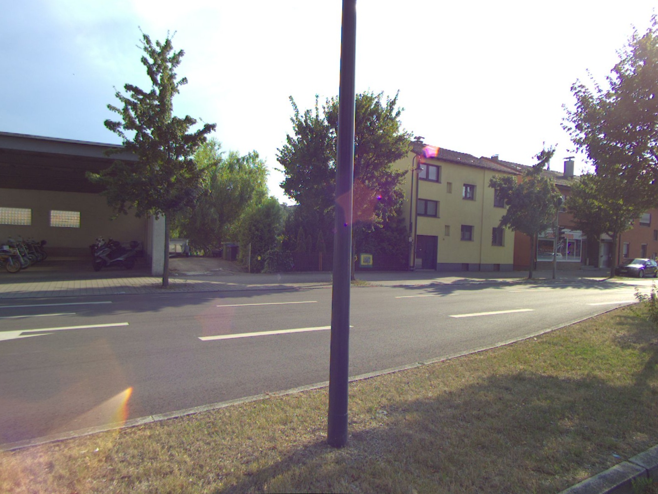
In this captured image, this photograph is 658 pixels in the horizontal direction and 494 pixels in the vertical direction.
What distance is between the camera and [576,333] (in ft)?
22.7

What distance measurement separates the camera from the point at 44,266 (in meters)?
17.8

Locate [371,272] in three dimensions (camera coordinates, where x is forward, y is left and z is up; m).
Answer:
(22.00, -2.29, -1.31)

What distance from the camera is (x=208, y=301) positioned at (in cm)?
1043

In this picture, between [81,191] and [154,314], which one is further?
[81,191]

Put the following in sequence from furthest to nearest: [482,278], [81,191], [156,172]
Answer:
[81,191]
[482,278]
[156,172]

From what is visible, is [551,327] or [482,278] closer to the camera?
[551,327]

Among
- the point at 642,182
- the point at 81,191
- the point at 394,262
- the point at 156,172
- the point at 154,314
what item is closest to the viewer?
the point at 642,182

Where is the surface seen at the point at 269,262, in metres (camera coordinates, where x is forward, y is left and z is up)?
(20.53, 3.02, -0.73)

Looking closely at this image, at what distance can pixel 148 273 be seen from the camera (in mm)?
16843

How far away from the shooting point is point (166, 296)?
11064 millimetres

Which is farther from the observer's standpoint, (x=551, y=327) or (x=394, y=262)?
(x=394, y=262)

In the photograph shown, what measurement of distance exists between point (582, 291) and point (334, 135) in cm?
1653

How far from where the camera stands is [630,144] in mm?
6782

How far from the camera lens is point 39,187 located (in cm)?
3030

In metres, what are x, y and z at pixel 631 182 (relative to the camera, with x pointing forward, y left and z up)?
(7.25, -5.18, 1.06)

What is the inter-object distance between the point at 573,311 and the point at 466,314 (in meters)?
2.91

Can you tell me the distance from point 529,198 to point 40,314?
2306 cm

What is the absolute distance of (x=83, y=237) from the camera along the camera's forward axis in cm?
3182

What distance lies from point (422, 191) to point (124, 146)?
714 inches

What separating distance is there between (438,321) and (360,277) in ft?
33.6

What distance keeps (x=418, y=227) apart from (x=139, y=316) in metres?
20.7

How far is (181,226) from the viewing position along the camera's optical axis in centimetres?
3077
